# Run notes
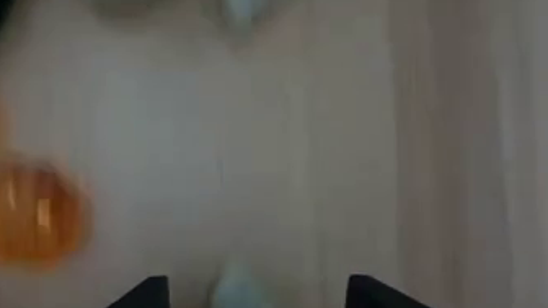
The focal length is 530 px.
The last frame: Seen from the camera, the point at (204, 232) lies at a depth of 5 inches.
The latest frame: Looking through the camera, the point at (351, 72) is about 5 inches away.
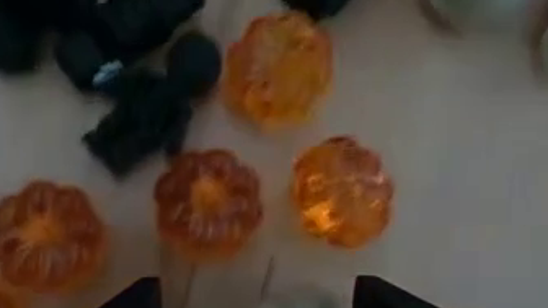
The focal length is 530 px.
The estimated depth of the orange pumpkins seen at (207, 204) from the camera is 4 inches.
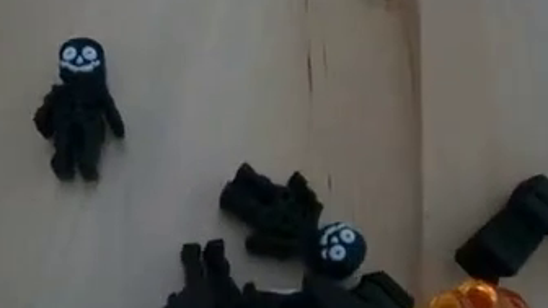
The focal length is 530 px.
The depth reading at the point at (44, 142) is 5 inches.
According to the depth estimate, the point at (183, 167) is 5 inches from the camera.
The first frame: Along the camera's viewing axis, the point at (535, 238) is 5 inches out.
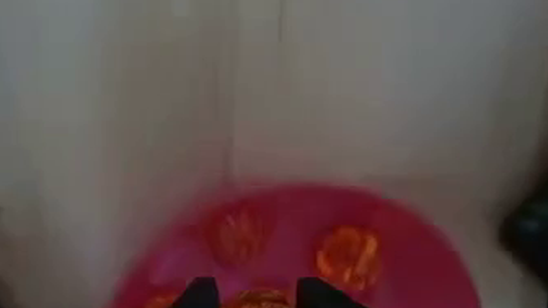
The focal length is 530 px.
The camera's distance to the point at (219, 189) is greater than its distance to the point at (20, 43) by 1 inch.
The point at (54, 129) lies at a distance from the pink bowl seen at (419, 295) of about 6 inches.
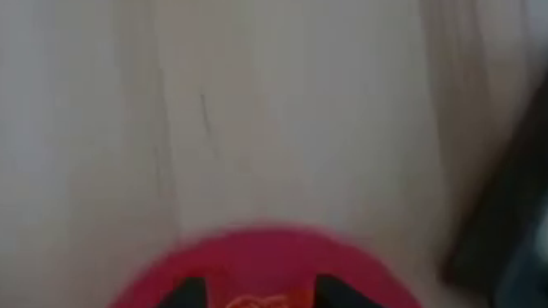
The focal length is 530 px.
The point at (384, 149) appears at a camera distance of 9 inches.
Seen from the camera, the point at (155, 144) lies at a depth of 8 inches.
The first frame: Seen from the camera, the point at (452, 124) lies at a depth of 5 inches.
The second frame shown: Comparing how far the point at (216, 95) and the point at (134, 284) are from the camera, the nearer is the point at (134, 284).
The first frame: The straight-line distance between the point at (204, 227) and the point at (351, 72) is 2 inches.
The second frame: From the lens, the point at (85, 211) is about 4 inches away.
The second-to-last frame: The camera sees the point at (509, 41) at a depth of 8 inches.
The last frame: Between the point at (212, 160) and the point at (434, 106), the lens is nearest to the point at (212, 160).
